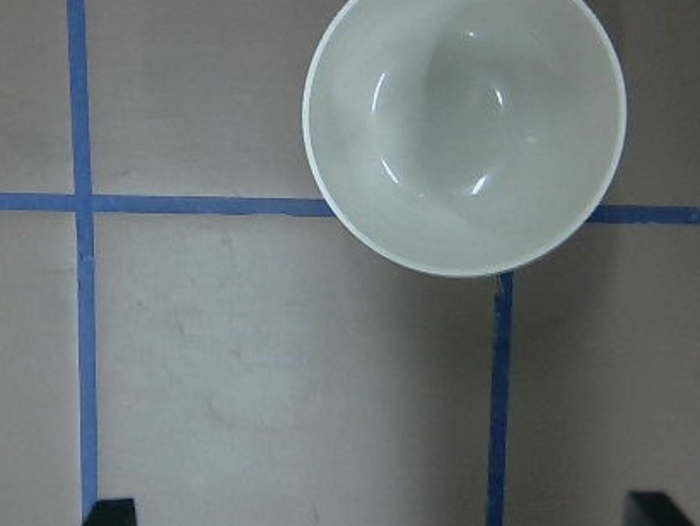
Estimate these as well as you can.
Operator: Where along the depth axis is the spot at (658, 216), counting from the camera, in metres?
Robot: approximately 0.441 metres
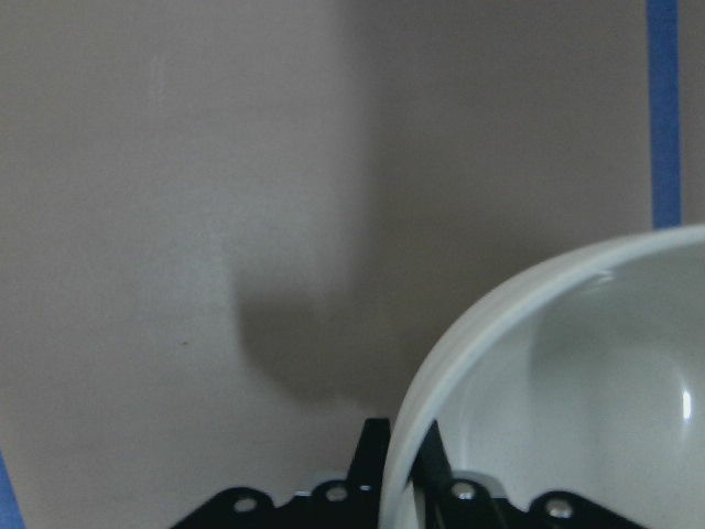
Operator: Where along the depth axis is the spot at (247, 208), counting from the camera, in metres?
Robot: approximately 0.164 metres
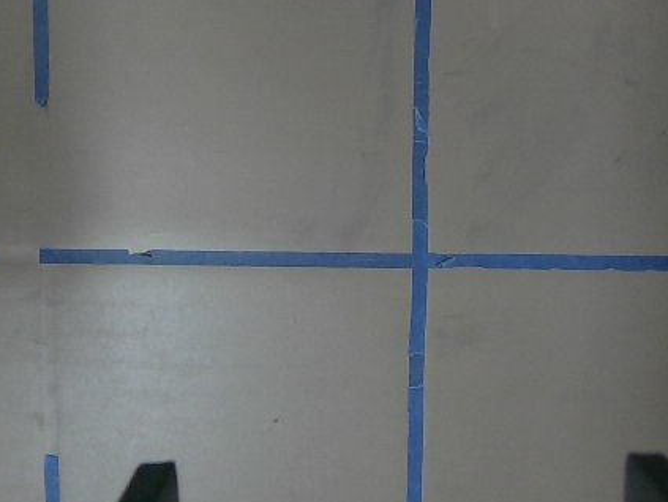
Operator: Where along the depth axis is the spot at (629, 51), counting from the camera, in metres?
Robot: approximately 0.446 metres
